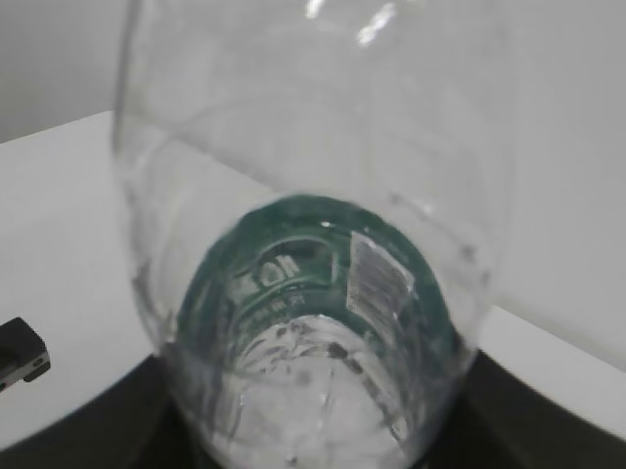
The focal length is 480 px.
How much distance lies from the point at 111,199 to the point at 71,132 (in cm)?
23.3

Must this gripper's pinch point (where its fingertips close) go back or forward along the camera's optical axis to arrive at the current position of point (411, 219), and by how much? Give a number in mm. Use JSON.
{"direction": "forward", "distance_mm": 354}

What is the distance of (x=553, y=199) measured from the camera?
44.8 cm

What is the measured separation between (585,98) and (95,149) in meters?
0.672

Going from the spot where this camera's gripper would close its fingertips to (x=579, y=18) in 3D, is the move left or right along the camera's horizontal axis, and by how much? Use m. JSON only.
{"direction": "right", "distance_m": 0.200}

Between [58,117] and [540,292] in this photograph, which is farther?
[58,117]

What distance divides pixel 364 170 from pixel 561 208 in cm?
18.6

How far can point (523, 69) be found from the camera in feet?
1.342

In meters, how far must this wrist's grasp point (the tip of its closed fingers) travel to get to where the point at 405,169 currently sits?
0.369

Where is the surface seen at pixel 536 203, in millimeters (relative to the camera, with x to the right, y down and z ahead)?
(210, -13, 459)

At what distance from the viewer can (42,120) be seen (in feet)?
2.920

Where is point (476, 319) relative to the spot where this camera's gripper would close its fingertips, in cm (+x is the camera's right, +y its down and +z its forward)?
(16.3, 7.7, 36.3)

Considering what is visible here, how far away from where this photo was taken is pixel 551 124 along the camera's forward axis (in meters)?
0.417

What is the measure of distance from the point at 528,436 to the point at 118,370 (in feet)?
1.404

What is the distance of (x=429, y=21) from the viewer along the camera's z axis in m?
0.429

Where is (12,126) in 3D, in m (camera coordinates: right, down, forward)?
(-0.587, -0.176, 0.937)

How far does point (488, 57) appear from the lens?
0.419 meters

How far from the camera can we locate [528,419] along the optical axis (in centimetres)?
7.0

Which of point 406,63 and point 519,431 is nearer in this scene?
point 519,431

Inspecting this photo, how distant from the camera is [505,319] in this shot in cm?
51.2

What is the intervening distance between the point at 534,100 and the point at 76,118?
76.1 centimetres

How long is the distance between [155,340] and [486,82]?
38.3cm

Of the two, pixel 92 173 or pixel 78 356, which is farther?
pixel 92 173

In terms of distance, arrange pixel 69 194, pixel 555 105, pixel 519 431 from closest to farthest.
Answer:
pixel 519 431 → pixel 555 105 → pixel 69 194

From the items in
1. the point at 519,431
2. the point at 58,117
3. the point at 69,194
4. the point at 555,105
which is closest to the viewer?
the point at 519,431

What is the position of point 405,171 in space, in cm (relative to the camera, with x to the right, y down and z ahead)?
(8.9, -4.5, 47.2)

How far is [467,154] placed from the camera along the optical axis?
0.458 m
